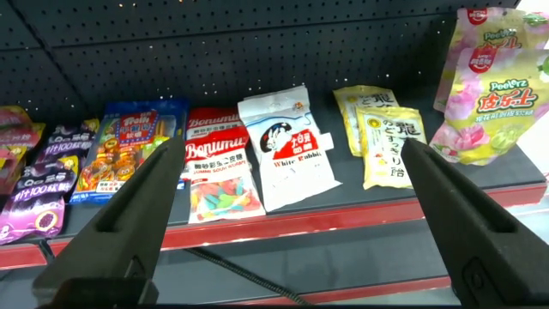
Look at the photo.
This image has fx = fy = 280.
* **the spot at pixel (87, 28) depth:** 19.5 inches
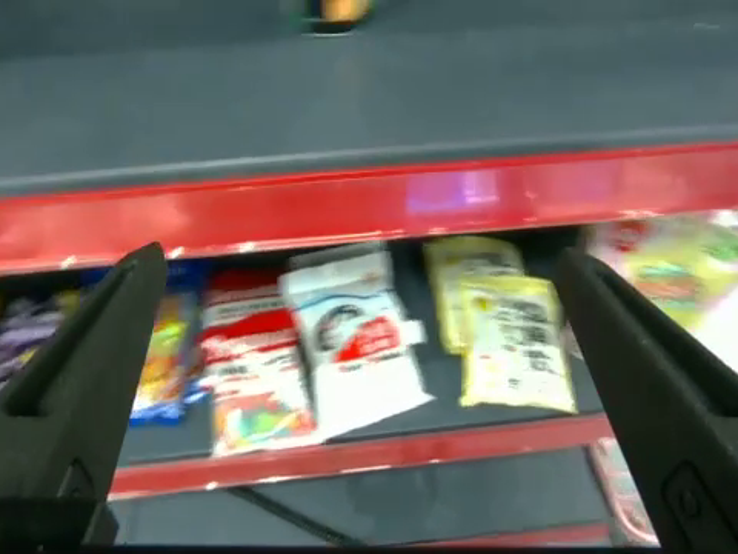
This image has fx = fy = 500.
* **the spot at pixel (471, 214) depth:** 11.2 inches
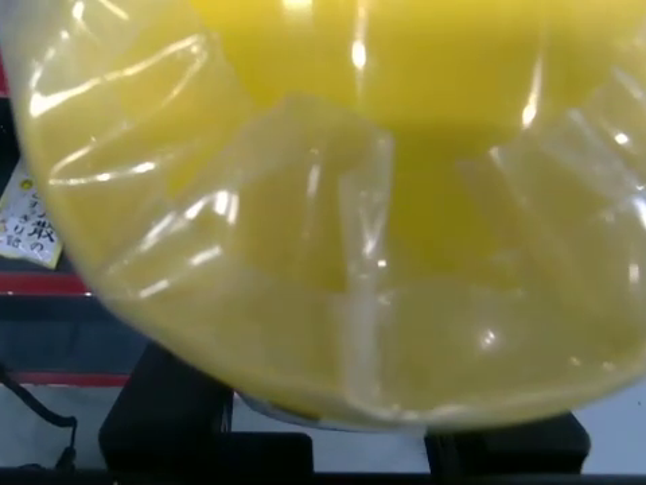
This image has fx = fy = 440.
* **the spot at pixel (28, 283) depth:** 26.6 inches
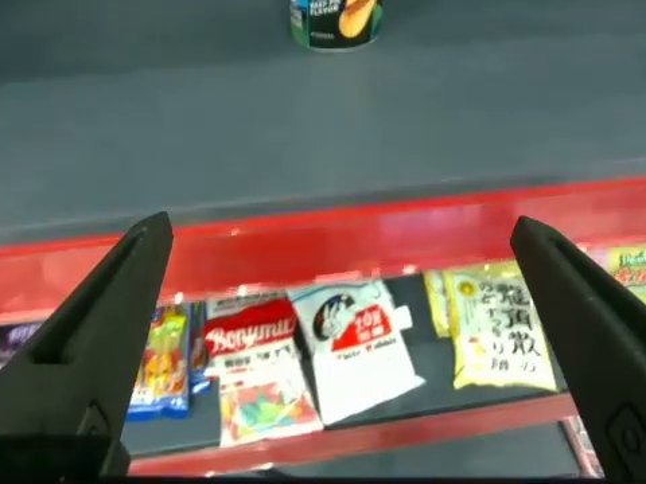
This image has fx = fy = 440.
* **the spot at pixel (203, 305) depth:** 24.9 inches
